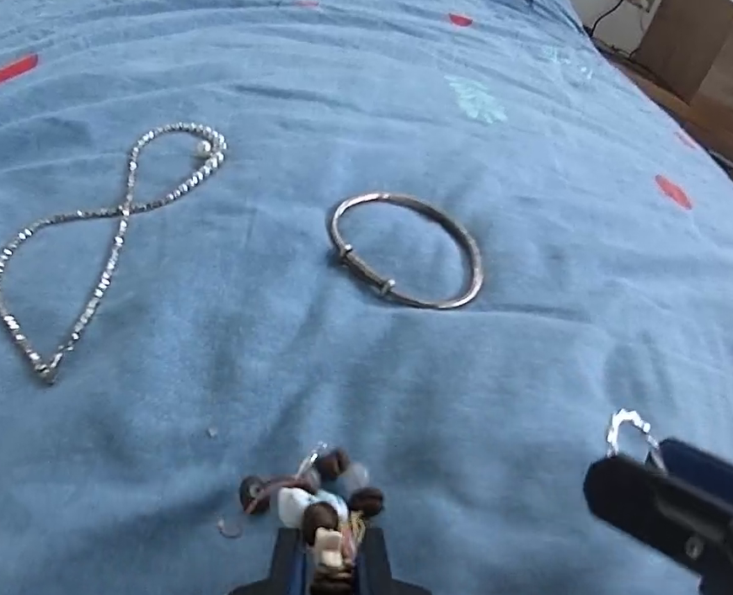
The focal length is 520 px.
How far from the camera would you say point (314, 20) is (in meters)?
0.45

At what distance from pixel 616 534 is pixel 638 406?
6.6 cm

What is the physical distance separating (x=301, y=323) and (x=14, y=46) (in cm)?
36.6

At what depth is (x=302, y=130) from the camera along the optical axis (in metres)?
0.27

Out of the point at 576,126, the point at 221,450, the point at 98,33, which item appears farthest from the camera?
the point at 576,126

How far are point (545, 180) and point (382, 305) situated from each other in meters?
0.18

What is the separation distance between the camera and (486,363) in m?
0.19

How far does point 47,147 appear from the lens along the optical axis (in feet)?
0.72

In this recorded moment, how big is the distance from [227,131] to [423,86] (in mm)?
188

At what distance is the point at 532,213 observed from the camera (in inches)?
11.04

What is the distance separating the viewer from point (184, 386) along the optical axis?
151 mm

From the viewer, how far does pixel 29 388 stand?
0.14 metres

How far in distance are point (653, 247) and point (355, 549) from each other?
29.6 centimetres

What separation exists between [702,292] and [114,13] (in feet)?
1.72

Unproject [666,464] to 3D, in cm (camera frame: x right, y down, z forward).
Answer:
(10.3, 5.1, 14.7)

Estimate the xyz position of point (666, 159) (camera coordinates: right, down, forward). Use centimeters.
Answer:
(32.9, -16.9, 49.3)

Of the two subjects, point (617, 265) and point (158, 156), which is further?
point (617, 265)

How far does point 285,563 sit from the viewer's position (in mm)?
95

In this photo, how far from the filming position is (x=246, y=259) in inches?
7.66

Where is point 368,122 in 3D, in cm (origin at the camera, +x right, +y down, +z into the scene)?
(0.2, -10.7, 30.2)

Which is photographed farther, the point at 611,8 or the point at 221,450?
the point at 611,8

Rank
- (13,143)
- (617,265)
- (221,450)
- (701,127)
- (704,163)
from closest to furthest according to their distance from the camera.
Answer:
(221,450), (13,143), (617,265), (704,163), (701,127)

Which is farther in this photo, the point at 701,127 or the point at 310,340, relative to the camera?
the point at 701,127
